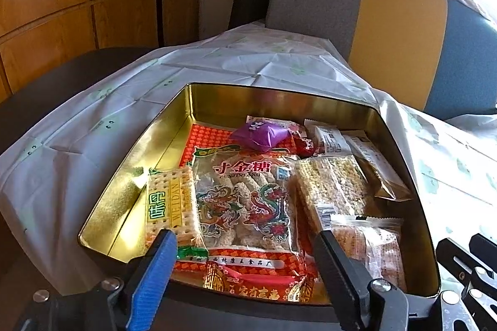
Query: Compute the norm of the vector from the purple packet at (254, 135) to the gold tin at (113, 230). Use inches. Round it. Digits only.
Result: 7
Query: Work out whether the purple packet or the gold tin is the more distant one.
Result: purple packet
Query: Compute the real length of the purple packet. Use inches. Round it. Digits only.
Result: 2
